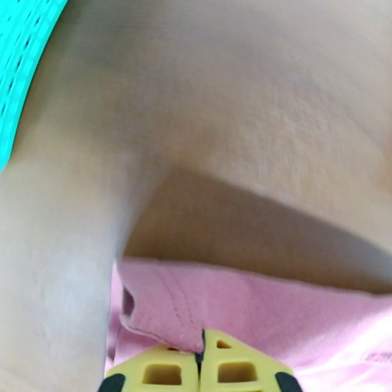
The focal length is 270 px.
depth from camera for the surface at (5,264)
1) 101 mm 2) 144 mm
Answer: 2)
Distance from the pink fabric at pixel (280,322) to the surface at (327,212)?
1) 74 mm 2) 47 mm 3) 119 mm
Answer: 1)
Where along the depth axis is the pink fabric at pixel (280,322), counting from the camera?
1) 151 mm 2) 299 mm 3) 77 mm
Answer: 1)
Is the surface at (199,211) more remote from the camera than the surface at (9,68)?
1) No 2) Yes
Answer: 2)
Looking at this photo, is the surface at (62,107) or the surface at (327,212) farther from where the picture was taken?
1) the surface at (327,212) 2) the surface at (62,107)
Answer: 1)
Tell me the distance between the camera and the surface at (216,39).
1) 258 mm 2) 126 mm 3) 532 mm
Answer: 2)
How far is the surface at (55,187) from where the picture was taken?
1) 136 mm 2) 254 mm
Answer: 1)
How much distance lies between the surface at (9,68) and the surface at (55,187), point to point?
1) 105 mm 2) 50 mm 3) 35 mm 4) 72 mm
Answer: 4)
